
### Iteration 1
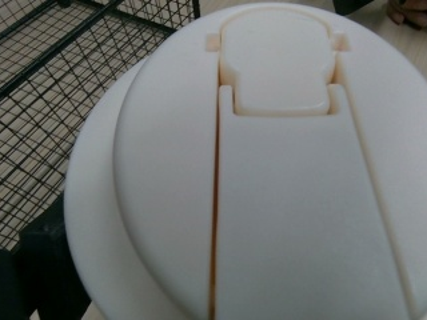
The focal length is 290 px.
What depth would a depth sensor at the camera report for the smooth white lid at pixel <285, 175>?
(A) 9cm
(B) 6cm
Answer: B
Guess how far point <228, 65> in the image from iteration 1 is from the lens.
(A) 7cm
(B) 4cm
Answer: A
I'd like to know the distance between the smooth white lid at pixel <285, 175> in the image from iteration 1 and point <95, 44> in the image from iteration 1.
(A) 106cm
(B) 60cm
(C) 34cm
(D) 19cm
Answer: C

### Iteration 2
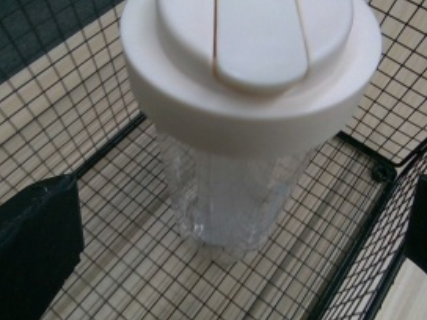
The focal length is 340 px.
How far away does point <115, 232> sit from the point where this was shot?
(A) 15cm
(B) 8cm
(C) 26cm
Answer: C
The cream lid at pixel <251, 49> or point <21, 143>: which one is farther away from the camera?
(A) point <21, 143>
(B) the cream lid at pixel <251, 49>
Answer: A
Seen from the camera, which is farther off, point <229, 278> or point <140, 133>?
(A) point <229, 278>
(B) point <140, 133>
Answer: B
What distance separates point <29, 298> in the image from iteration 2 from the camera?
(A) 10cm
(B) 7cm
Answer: B
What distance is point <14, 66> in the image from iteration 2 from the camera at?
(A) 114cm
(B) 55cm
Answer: A
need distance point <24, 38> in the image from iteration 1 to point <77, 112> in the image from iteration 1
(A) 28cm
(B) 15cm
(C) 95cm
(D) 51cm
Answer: B
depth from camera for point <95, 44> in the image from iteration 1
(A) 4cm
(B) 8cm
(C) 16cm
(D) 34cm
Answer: D
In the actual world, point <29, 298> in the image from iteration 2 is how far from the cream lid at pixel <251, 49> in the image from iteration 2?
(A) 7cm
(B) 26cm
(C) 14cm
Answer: A
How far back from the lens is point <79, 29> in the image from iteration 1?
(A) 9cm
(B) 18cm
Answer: B
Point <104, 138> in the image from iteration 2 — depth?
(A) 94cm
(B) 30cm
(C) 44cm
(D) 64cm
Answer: B
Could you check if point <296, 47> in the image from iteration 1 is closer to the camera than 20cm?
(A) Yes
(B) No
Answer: A
